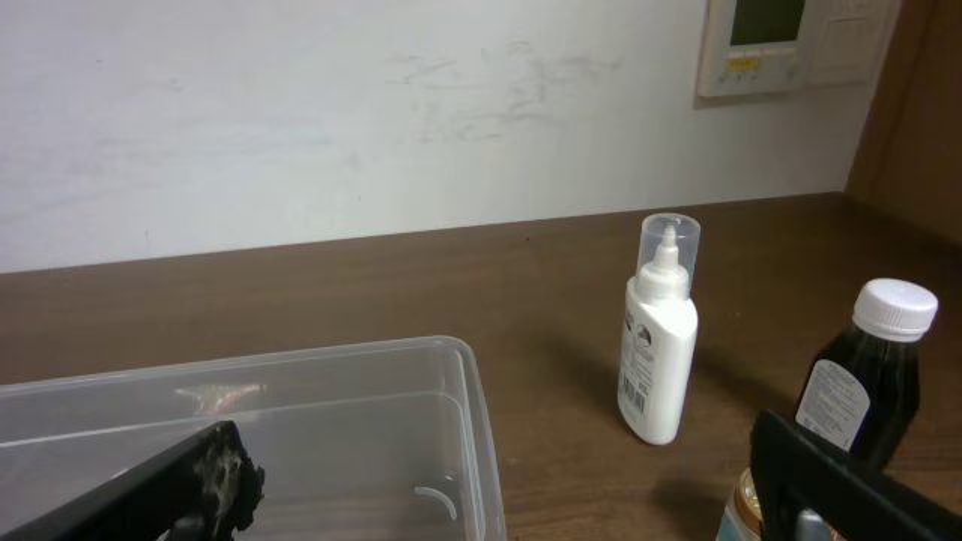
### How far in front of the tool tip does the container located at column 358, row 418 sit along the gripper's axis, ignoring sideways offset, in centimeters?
14.2 cm.

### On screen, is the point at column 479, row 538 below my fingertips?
Yes.

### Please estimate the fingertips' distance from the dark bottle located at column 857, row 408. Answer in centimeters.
26.3 cm.

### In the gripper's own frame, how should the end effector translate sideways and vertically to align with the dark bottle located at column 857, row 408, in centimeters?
Right: 20.2 cm / down: 10.3 cm.

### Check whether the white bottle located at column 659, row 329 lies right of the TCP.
Yes.

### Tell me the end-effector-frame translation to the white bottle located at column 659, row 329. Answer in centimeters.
Right: 9.9 cm / down: 7.1 cm / forward: 15.9 cm.

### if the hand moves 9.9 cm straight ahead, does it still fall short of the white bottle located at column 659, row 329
Yes.

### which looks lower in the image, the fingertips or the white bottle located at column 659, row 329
The fingertips.

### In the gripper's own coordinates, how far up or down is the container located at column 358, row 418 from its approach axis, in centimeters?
Down: 12.0 cm.

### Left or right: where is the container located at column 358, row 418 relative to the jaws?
Left.

